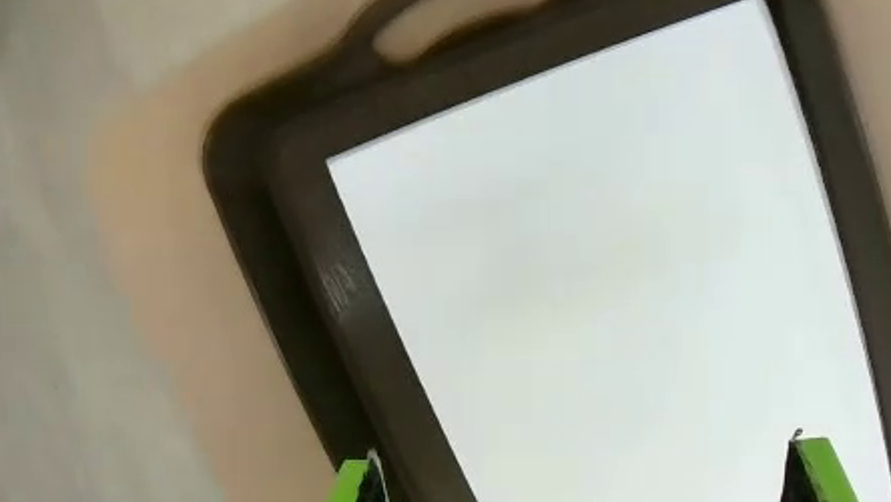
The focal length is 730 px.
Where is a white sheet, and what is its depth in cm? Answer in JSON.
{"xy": [599, 241], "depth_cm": 32.7}
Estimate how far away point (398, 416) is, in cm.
36.7
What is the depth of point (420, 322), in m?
0.350
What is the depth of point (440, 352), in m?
0.352
